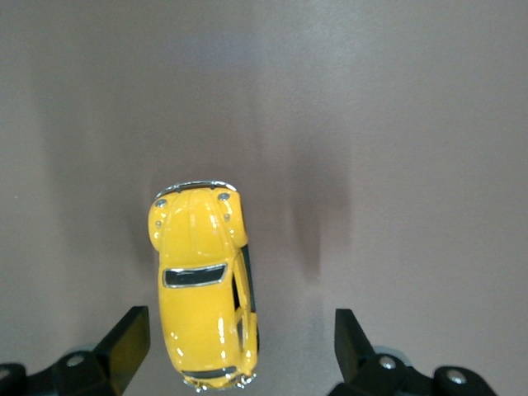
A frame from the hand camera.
right of the claw: the yellow beetle car?
=> No.
Looking through the gripper camera, what's the vertical distance between the gripper's aim line and the yellow beetle car, in mm?
=> up by 48
